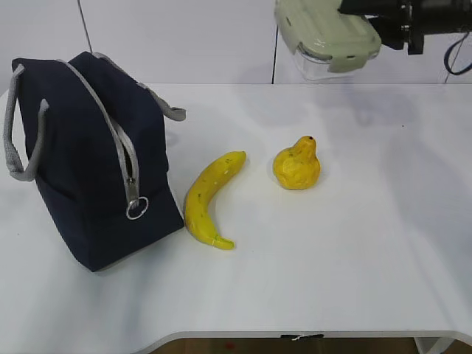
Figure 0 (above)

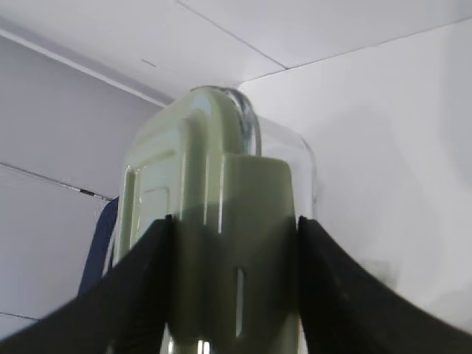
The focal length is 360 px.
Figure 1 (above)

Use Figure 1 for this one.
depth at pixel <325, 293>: 0.08 meters
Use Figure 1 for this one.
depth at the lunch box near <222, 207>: 0.10 meters
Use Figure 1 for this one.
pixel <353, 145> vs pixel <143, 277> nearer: Pixel <143, 277>
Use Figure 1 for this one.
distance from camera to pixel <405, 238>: 0.35 meters
